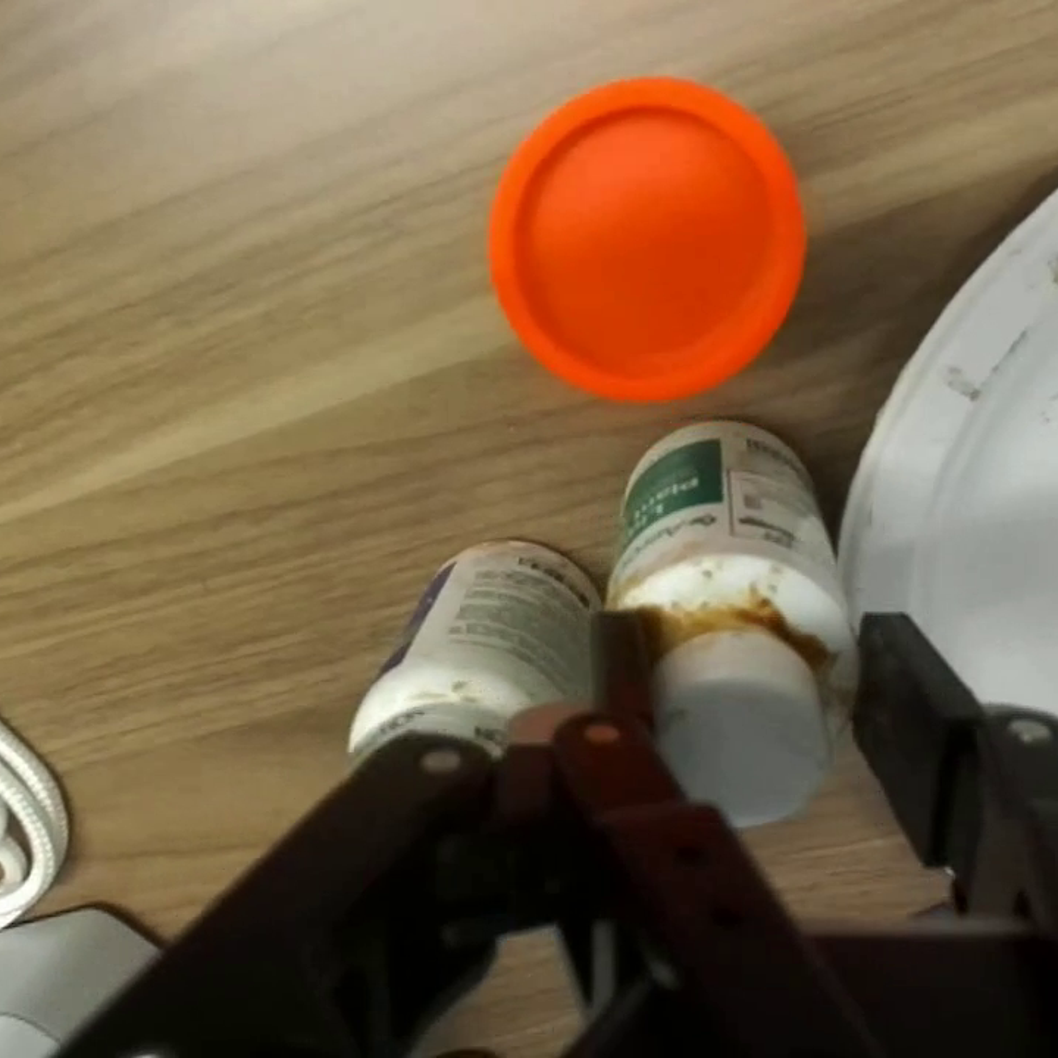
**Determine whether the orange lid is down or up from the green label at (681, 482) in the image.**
up

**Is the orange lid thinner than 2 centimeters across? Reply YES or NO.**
NO

